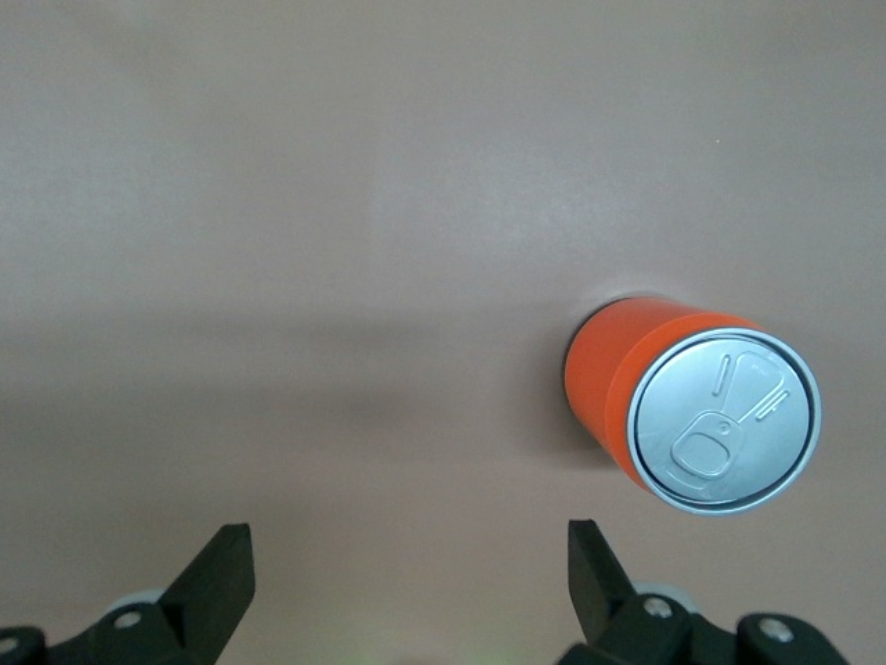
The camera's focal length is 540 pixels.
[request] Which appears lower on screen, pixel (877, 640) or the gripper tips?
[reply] pixel (877, 640)
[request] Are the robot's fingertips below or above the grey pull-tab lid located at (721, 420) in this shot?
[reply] below
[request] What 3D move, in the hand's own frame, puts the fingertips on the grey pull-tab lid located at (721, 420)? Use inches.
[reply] 9.6 in right / 1.7 in down / 10.8 in forward
